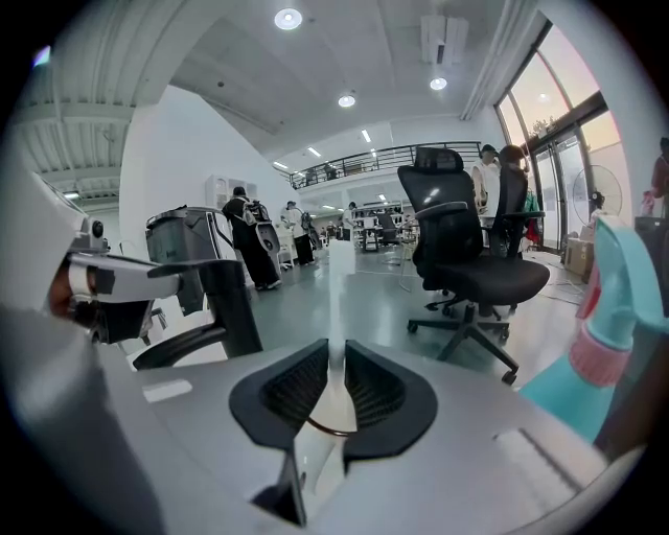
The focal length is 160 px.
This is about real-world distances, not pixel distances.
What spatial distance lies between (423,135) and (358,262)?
5.064m

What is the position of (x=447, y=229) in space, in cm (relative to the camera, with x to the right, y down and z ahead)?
(57.5, -17.8, 71.8)

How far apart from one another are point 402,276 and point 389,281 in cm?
26.6

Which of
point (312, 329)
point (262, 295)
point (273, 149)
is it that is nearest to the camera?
point (312, 329)

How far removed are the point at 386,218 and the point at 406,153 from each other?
3663 millimetres

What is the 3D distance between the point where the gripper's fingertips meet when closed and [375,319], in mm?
1157

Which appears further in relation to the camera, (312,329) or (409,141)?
(409,141)

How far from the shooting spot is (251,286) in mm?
2323

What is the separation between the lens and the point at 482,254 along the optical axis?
758 millimetres

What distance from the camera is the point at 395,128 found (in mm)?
4356

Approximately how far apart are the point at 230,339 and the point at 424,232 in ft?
2.681

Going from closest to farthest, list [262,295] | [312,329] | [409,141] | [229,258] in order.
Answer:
[312,329], [229,258], [262,295], [409,141]

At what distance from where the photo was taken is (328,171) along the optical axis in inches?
218.58

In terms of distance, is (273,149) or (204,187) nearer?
(204,187)

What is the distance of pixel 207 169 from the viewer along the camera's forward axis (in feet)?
6.295

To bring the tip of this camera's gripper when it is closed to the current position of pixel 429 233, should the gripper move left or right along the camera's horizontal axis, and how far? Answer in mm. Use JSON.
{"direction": "right", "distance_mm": 349}

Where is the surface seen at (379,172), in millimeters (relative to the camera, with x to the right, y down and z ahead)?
(1409, -3032, 4761)

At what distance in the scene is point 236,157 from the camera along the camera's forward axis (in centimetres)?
242.0

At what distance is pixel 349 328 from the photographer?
108.3 cm

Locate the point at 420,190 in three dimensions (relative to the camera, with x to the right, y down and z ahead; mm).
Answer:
(453, -398, 760)

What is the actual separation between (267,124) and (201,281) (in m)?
7.470

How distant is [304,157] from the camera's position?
582.5 centimetres

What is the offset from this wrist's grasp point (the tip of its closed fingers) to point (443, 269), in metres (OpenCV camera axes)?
(0.409, -0.031, 0.426)

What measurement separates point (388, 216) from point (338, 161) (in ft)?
13.366

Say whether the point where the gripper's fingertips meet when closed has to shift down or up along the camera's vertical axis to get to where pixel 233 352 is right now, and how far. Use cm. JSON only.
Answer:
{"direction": "down", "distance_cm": 3.4}

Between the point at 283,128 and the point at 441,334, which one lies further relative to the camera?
the point at 283,128

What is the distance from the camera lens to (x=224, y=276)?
0.120m
